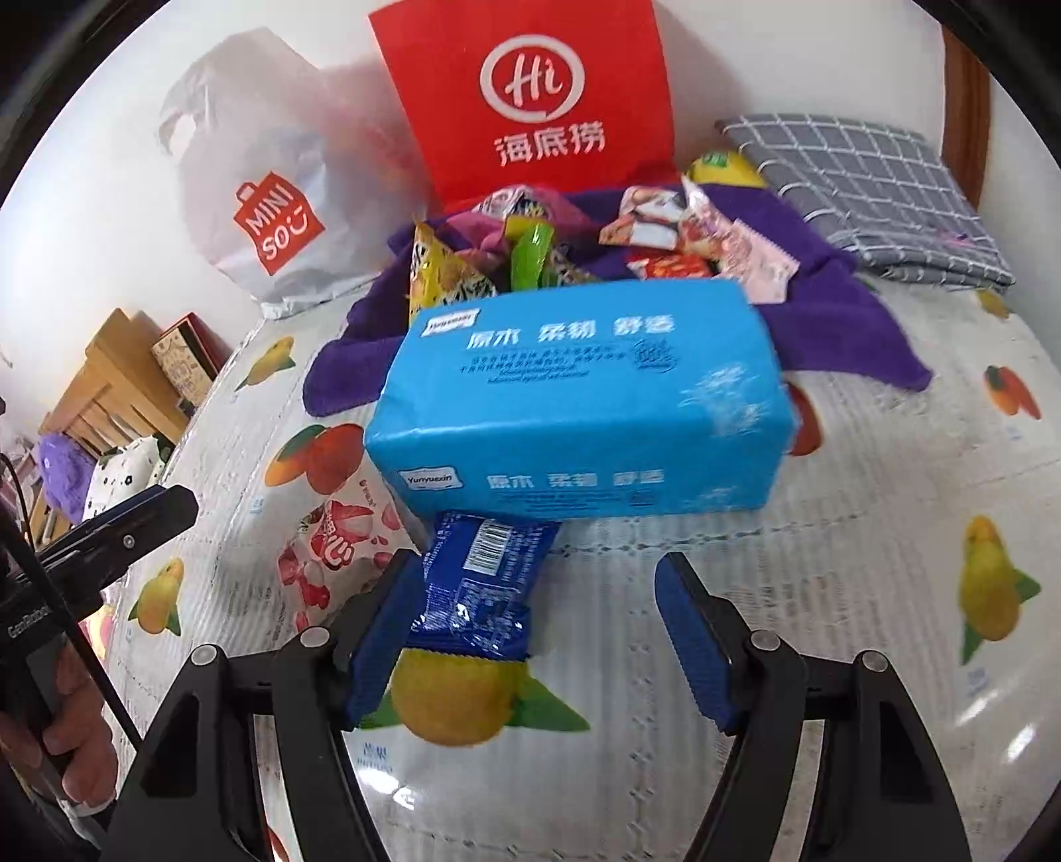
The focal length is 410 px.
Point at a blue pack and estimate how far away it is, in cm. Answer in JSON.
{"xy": [617, 396], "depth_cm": 12.6}
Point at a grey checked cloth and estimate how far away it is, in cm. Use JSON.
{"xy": [830, 175], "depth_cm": 25.2}
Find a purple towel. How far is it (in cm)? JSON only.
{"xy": [830, 324], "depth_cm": 16.5}
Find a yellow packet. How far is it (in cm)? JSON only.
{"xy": [439, 280], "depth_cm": 22.6}
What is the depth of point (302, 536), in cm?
16.8
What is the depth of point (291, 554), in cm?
16.7
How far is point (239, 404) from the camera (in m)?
0.298
